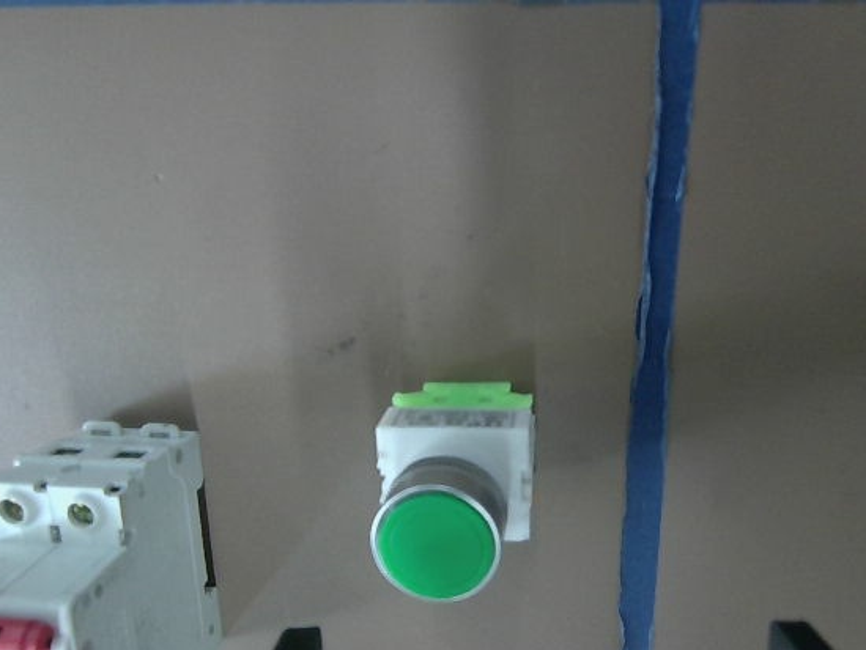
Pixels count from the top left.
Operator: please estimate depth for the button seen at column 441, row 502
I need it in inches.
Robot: About 5.8 inches.
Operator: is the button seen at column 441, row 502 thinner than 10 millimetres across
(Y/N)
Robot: N.
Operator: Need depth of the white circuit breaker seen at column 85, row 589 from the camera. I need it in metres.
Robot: About 0.164 metres.
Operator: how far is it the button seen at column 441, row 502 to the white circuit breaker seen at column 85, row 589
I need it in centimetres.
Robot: About 8.6 centimetres.
